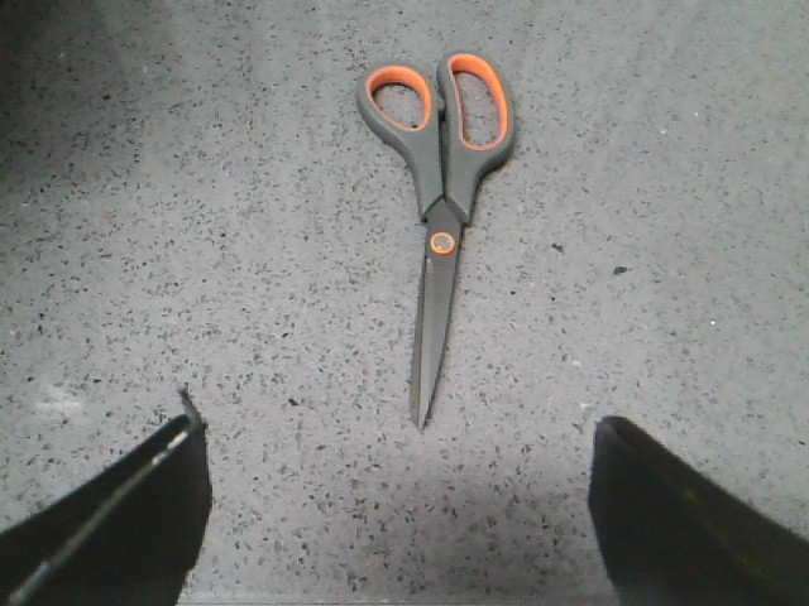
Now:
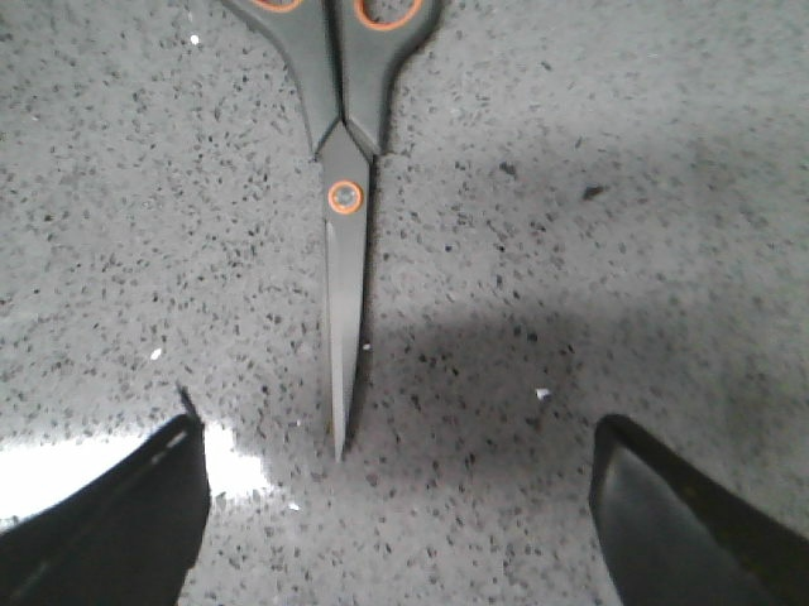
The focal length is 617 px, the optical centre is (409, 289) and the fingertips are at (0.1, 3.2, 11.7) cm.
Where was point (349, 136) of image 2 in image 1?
[448, 208]
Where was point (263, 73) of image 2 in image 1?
[389, 169]
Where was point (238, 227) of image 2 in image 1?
[359, 259]
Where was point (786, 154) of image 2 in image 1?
[759, 265]
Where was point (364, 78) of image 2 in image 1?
[462, 174]
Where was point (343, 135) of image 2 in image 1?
[444, 206]
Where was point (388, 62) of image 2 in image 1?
[479, 168]
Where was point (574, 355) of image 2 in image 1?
[610, 380]
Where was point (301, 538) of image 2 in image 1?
[381, 494]
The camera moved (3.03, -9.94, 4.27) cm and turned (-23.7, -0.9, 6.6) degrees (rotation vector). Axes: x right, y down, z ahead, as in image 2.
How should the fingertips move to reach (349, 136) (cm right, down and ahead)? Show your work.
Same point in image 1: (448, 208)
Lens distortion: small
Corrected for the turn = (448, 208) rotated by (23.7, 0.9, -6.6) degrees = (437, -90)
Shift in y = -90 - 136 = -226 px
Pixels from centre = -90 - 289 = -379 px
Depth = (focal length * move down - pixels from centre * move ahead) / shift = (617 * (-9.94) - (-379) * 4.27) / (-226) = (-6132.98 - (-1618.33)) / (-226) = -4514.65 / (-226) = 20.0 cm
Right of the camera = (x - centre x) * depth / focal length = (349 - 409) * 20.0 / 617 = -1.9 cm
Down from the camera = (y - centre y) * depth / focal length = (136 - 289) * 20.0 / 617 = -5.0 cm
Offset = (right, down, depth) - fingertips = (-1.9, -5.0, 20.0) - (0.1, 3.2, 11.7) = (-2.0, -8.2, 8.3) cm
Between the fingers? no
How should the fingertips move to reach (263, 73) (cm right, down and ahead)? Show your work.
Same point in image 1: (389, 169)
Lens distortion: small
Corrected for the turn = (389, 169) rotated by (23.7, 0.9, -6.6) degrees = (363, -134)
Shift in y = -134 - 73 = -207 px
Pixels from centre = -134 - 289 = -423 px
Depth = (focal length * move down - pixels from centre * move ahead) / shift = (617 * (-9.94) - (-423) * 4.27) / (-207) = (-6132.98 - (-1806.21)) / (-207) = -4326.77 / (-207) = 20.9 cm
Right of the camera = (x - centre x) * depth / focal length = (263 - 409) * 20.9 / 617 = -4.9 cm
Down from the camera = (y - centre y) * depth / focal length = (73 - 289) * 20.9 / 617 = -7.3 cm
Offset = (right, down, depth) - fingertips = (-4.9, -7.3, 20.9) - (0.1, 3.2, 11.7) = (-5.0, -10.5, 9.2) cm
Between the fingers? no
